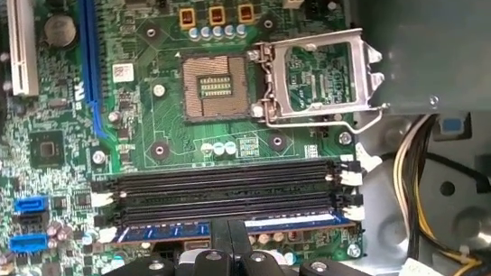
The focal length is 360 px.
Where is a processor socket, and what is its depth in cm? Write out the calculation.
Location: (216, 86)
Edges: (213, 56), (217, 120)
Size in the image = √((217 - 213)² + (120 - 56)²) = 64 px
Real size ≈ 4.1 cm
Distance from the camera = focal length × real size / size in the image = 360 × 4.1 / 64 = 23.1 cm
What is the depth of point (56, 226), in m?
0.22
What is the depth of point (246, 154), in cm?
22.9
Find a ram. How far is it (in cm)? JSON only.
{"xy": [191, 231], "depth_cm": 21.0}
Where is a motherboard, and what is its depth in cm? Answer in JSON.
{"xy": [157, 91], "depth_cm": 22.6}
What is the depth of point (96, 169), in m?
0.23
